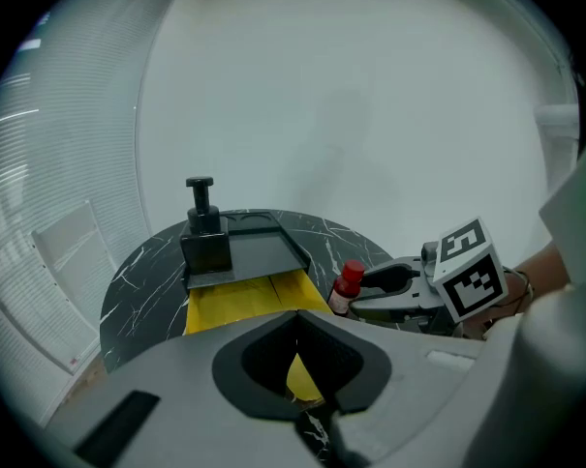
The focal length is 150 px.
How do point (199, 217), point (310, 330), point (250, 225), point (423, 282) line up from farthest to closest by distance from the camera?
point (250, 225), point (199, 217), point (423, 282), point (310, 330)

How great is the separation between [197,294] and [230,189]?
683 mm

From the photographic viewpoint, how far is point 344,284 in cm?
20.7

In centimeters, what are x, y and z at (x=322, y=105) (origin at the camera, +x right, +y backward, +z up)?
(13.0, -54.8, 60.3)

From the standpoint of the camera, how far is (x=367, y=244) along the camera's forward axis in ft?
1.647

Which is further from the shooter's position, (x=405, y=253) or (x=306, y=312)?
(x=405, y=253)

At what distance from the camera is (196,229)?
186mm

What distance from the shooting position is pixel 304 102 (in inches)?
21.79

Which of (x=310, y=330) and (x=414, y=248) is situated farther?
(x=414, y=248)

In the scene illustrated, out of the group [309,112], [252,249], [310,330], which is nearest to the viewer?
[310,330]

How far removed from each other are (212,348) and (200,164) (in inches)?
37.79

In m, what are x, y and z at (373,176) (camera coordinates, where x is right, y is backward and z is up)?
(0.384, -0.621, 0.279)

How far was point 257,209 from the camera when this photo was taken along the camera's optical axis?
0.730 metres

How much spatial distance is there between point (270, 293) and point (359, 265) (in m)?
0.165

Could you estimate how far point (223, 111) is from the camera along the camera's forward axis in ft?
2.006

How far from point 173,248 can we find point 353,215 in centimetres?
74.2

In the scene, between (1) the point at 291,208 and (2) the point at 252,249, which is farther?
(1) the point at 291,208

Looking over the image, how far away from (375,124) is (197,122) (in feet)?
3.111

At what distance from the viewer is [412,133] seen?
49.8 centimetres

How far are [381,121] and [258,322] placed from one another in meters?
0.848

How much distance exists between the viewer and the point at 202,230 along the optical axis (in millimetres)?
187

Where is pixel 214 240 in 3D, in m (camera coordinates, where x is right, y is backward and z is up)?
(-0.109, -0.190, -0.009)

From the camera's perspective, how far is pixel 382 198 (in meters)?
0.645
